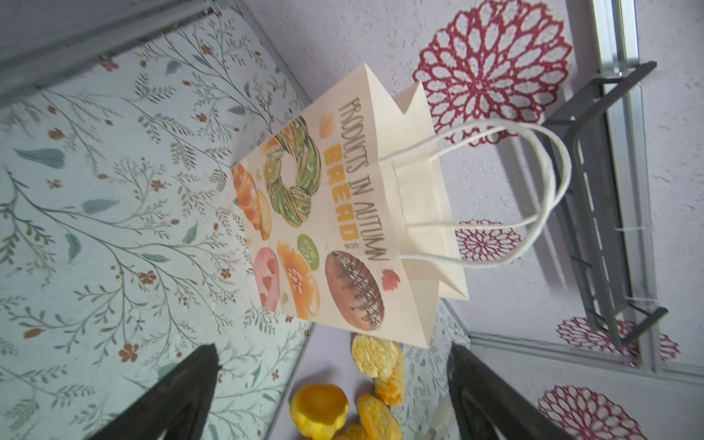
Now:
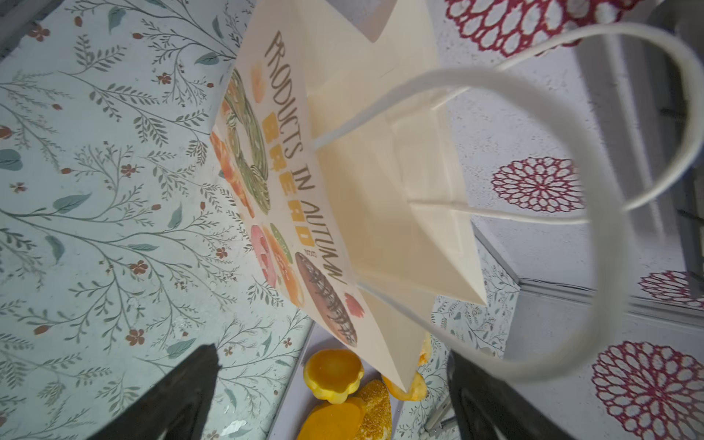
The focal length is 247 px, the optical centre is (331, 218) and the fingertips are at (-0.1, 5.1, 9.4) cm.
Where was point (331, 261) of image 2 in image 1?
[375, 245]
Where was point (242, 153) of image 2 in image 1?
[280, 178]
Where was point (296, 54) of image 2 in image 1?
[366, 111]
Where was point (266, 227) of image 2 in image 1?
[287, 242]
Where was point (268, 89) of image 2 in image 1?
[338, 129]
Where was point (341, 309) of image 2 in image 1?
[374, 290]
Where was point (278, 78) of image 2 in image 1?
[350, 123]
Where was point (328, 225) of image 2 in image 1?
[380, 216]
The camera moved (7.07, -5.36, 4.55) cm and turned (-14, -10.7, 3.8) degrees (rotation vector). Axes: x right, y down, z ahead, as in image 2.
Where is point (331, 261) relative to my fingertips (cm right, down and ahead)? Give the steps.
Same point in image 1: (375, 245)
Lens distortion: small
With the camera's turn undone = (375, 245) rotated by (14, 10.7, -3.8) degrees = (425, 179)
Disparity in x = 425 - 331 = 94 px
Pixels from centre = 425 - 331 = 94 px
Depth = (focal length × move right - pixels from centre × move ahead) / disparity = (247 × 7.07 - 94 × 4.55) / 94 = (1746.29 - 427.7) / 94 = 1318.59 / 94 = 14.0 cm
Right of the camera = (x - centre x) × depth / focal length = (331 - 331) × 14.0 / 247 = 0.0 cm
Down from the camera = (y - centre y) × depth / focal length = (261 - 218) × 14.0 / 247 = 2.4 cm
From the fingertips = (right, down, depth) - fingertips = (0.0, 2.4, 14.0) - (-0.1, 5.1, 9.4) = (0.1, -2.7, 4.6) cm
Is that point where the fingertips would close? no
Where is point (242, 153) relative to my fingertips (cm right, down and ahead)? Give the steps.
Same point in image 1: (280, 178)
Lens distortion: small
With the camera's turn undone = (280, 178) rotated by (14, 10.7, -3.8) degrees = (320, 116)
Disparity in x = 320 - 242 = 78 px
Pixels from centre = 320 - 331 = -11 px
Depth = (focal length × move right - pixels from centre × move ahead) / disparity = (247 × 7.07 - (-11) × 4.55) / 78 = (1746.29 - (-50.05)) / 78 = 1796.34 / 78 = 23.0 cm
Right of the camera ≈ -8.3 cm
Down from the camera ≈ -5.7 cm
From the fingertips = (right, down, depth) - fingertips = (-8.3, -5.7, 23.0) - (-0.1, 5.1, 9.4) = (-8.2, -10.8, 13.6) cm
Is that point where the fingertips would close? no
